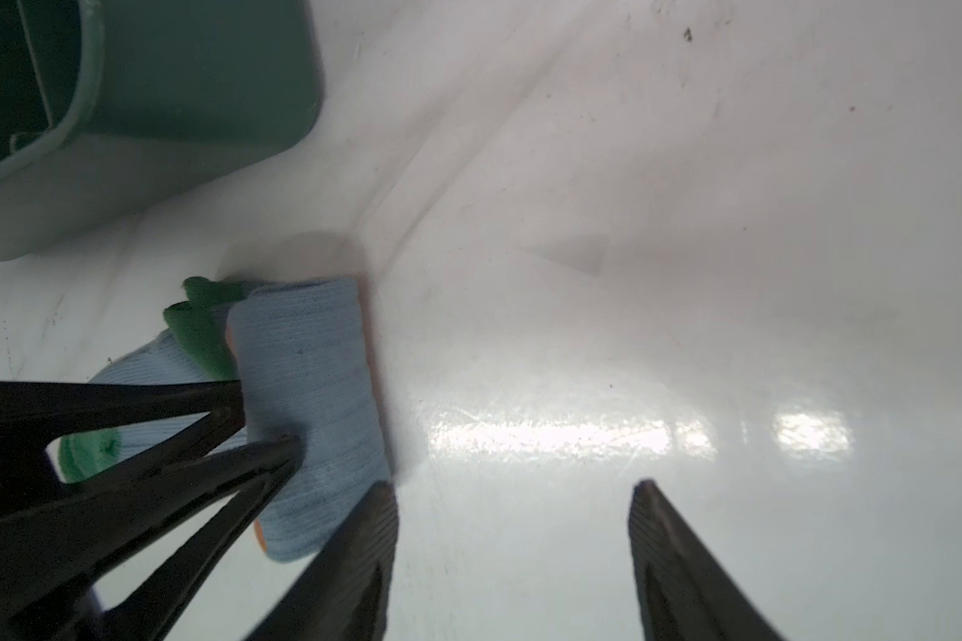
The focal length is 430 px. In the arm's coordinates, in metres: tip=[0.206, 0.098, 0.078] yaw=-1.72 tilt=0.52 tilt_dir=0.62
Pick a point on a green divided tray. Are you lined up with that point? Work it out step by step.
Green divided tray: pixel (113, 55)
Going straight down, the gripper lands at: (573, 391)
Error right in the picture ≈ -0.097 m
Error up in the picture ≈ 0.097 m
Picture right, in the arm's axes = (cos(yaw), sin(yaw)) = (cos(-1.72), sin(-1.72)) = (-0.149, -0.989)
Picture up, in the arm's axes = (-sin(yaw), cos(yaw)) = (0.989, -0.149)
Move = error right * picture right + error up * picture up = -0.097 * (-0.149, -0.989) + 0.097 * (0.989, -0.149) = (0.110, 0.081) m
Goal = tip + move = (0.206, 0.098) + (0.110, 0.081) = (0.316, 0.179) m
Length of the move = sqrt(0.110^2 + 0.081^2) = 0.137 m
Lined up (within 0.02 m)? 0.137 >= 0.02, so no
